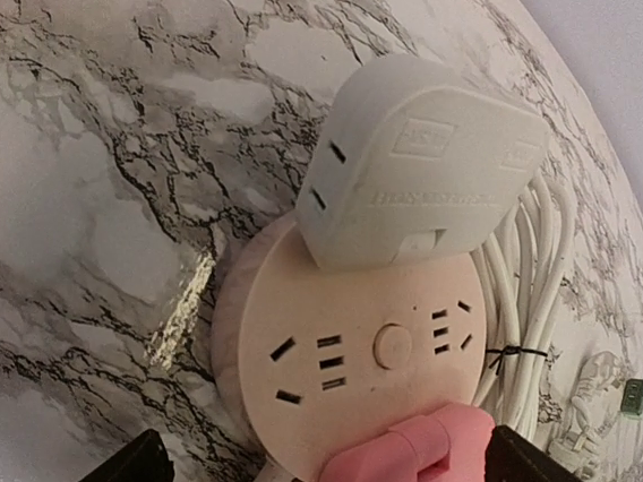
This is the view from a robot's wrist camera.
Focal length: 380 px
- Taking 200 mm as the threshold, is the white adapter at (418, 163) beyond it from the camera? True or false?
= false
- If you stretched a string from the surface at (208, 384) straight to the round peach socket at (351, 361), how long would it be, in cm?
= 4.7
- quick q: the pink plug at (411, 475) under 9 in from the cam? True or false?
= true
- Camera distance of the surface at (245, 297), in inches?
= 3.8
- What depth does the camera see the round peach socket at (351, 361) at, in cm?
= 10.7
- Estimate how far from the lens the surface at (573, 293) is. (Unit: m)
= 0.248
